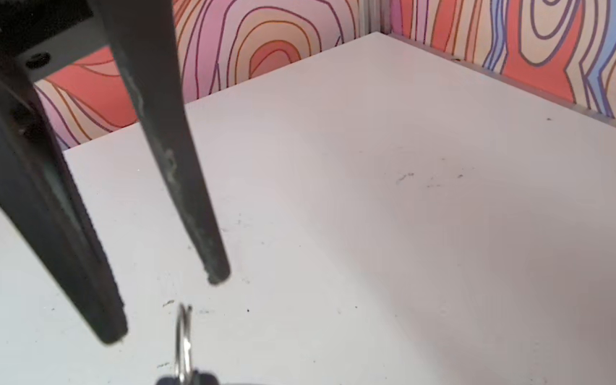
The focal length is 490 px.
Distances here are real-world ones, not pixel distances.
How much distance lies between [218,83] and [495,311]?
0.510m

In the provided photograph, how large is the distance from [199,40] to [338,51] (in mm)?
222

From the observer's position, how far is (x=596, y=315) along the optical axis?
1.343 feet

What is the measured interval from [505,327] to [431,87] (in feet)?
1.117

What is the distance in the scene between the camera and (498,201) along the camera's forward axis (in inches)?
19.73

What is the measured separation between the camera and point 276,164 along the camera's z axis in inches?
22.26

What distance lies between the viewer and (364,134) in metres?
0.602

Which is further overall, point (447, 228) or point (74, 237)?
point (447, 228)

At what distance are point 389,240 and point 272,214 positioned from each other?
0.362ft

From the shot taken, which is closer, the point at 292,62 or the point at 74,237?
the point at 74,237

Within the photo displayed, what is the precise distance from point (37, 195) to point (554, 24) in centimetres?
66.0

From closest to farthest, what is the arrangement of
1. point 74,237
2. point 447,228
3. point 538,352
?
point 74,237
point 538,352
point 447,228

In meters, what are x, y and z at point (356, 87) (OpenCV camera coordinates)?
(0.059, -0.136, 0.688)

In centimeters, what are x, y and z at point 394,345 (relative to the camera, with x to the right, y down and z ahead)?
(5.4, 9.9, 39.0)

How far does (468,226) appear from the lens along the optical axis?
1.570ft

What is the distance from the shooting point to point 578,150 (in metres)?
0.554

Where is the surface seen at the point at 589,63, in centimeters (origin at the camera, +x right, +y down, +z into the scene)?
(29.3, -13.8, 61.3)

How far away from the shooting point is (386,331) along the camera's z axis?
0.398m

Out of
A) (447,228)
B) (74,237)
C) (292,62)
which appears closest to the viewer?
(74,237)

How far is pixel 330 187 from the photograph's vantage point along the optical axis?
0.530m

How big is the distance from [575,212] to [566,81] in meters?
0.218

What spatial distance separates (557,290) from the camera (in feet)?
1.396
